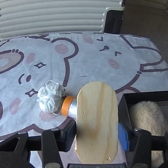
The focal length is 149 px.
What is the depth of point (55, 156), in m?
0.069
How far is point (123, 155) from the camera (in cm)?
28.7
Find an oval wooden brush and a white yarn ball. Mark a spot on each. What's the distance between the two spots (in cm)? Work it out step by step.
Oval wooden brush: at (96, 118), depth ≈ 14.2 cm
White yarn ball: at (50, 99), depth ≈ 31.1 cm
Gap across the image ≈ 10.1 cm
Depth gap = 31.1 − 14.2 = 16.9 cm
Straight-line distance = √(gap across the image² + depth gap²) = √(10.1² + 16.9²) = 19.7 cm
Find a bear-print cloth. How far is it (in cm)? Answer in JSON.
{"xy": [57, 55], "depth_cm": 44.9}
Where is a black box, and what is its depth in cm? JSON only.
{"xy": [160, 96], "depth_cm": 33.0}
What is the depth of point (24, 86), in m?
0.369
